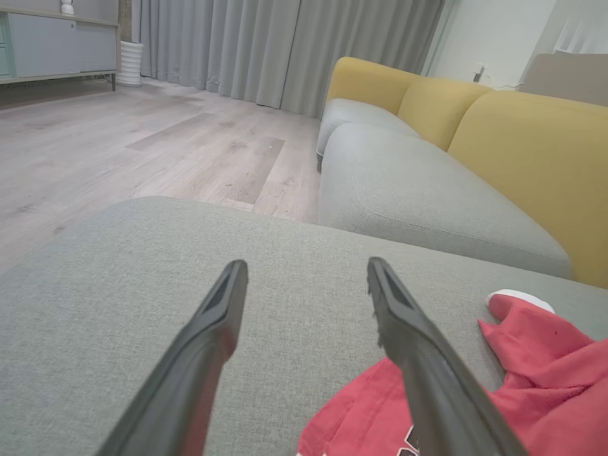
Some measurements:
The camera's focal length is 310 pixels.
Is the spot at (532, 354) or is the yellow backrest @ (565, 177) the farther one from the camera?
The yellow backrest @ (565, 177) is further.

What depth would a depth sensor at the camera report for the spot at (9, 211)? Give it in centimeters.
It's about 91 cm away.

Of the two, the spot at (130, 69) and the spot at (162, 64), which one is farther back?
The spot at (162, 64) is farther.

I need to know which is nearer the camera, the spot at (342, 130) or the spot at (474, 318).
That's the spot at (474, 318).

